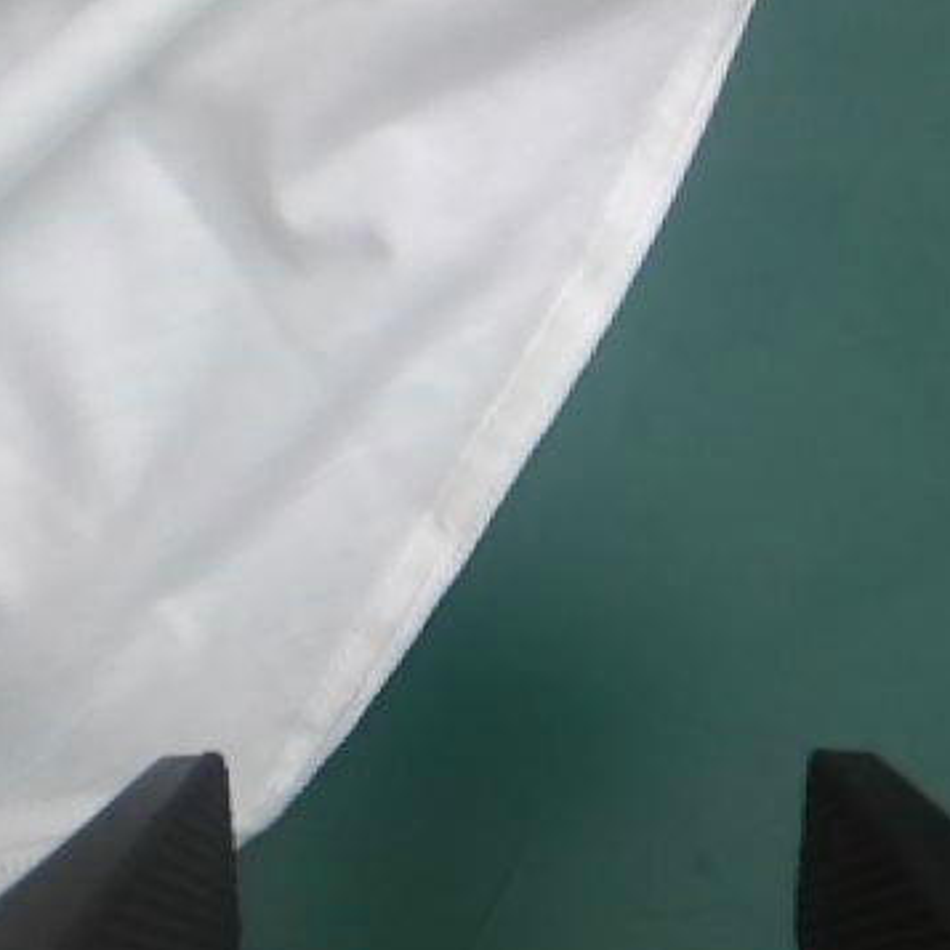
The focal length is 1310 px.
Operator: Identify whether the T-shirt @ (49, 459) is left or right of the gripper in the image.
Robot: left
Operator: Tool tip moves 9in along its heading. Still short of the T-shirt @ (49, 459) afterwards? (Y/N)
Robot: N
